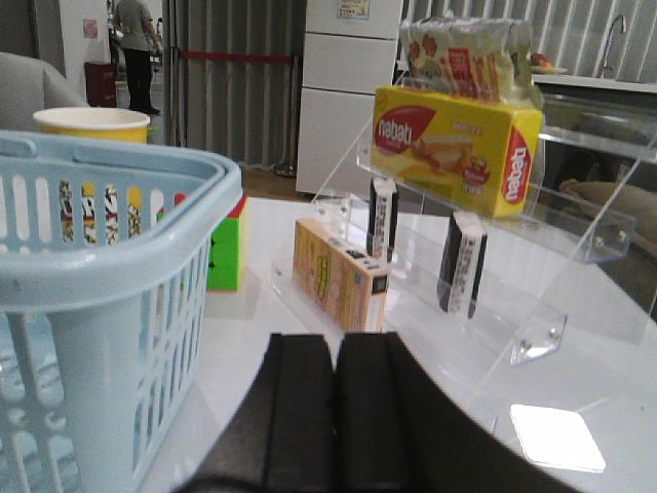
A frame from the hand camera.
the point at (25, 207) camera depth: 42.9 cm.
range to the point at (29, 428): 26.3 cm.
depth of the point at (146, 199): 41.0 cm.
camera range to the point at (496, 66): 47.2 cm.
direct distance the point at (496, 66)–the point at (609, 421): 32.6 cm.
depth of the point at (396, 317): 56.2 cm.
